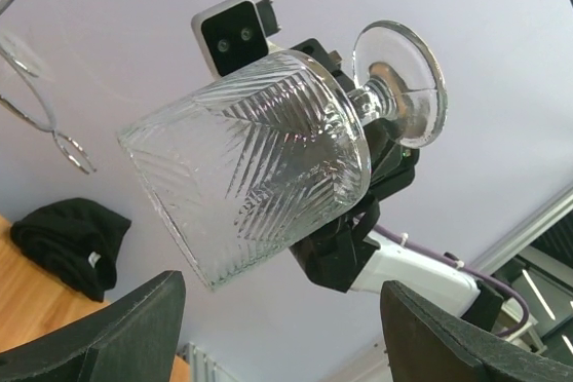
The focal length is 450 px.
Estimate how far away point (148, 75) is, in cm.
68.5
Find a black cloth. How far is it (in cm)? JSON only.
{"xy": [67, 236], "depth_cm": 63.5}
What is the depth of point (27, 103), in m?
0.663
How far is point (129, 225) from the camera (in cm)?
74.9
